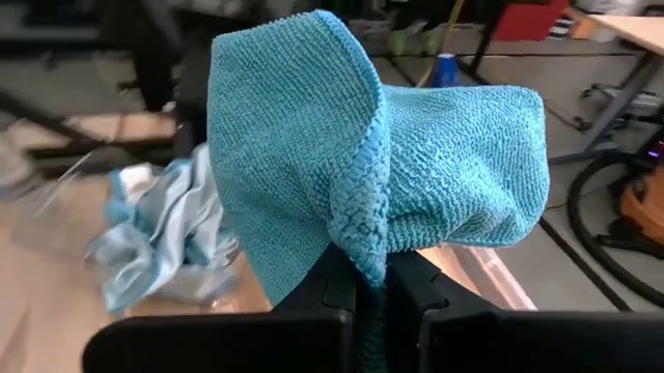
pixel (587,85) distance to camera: 3.31m
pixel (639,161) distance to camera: 1.89m
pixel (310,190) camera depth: 0.09m
